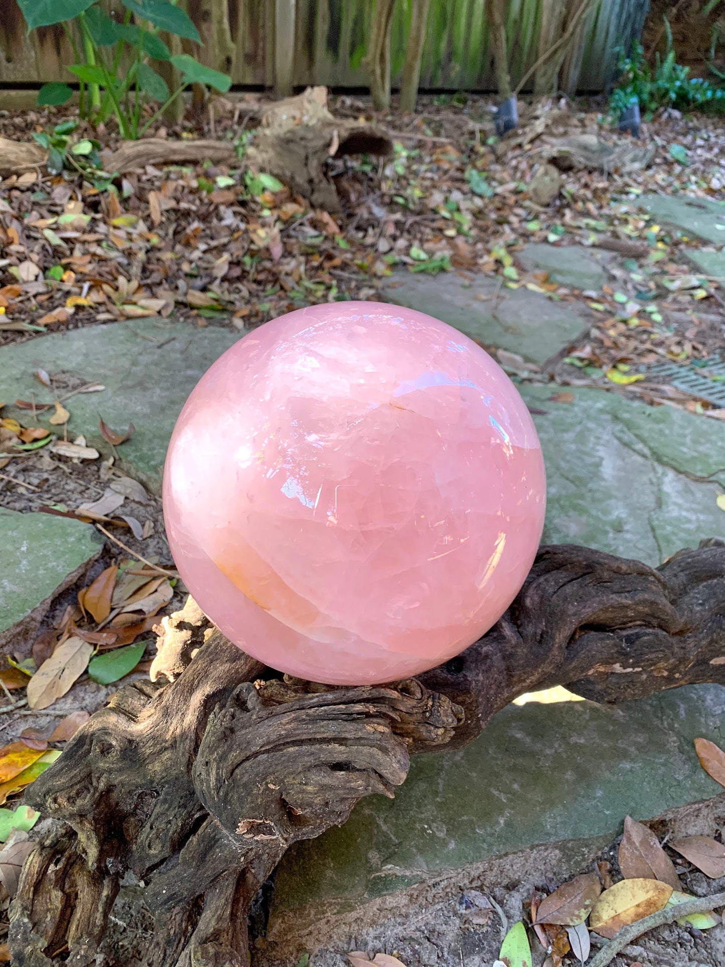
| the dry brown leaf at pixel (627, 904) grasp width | 1.1 inches |
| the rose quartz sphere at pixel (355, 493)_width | 8.4 inches |
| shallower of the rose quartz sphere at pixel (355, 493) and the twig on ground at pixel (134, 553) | the rose quartz sphere |
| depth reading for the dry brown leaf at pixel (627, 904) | 25.5 inches |
